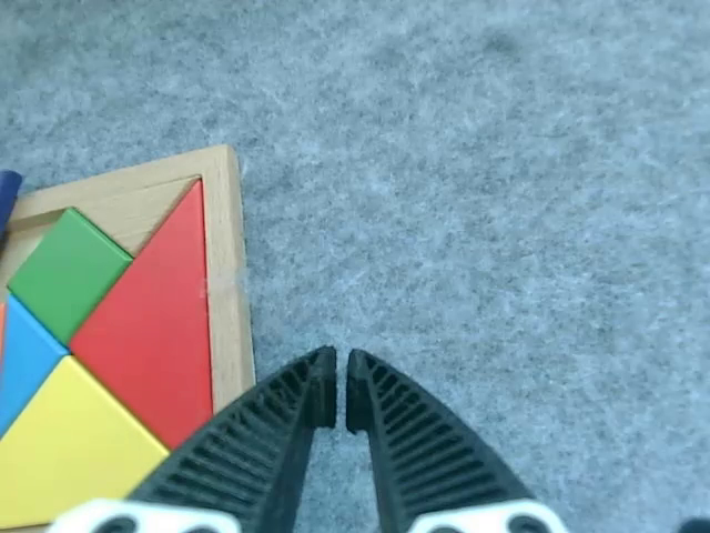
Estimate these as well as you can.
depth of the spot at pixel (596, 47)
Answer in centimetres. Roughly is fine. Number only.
16
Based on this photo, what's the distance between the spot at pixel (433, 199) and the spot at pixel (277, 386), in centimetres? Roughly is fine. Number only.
8
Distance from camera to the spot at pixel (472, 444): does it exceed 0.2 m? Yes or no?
no
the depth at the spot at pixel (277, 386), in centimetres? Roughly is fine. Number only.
11
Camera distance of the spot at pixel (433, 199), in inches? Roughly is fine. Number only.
6
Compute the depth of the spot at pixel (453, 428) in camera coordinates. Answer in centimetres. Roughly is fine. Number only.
10
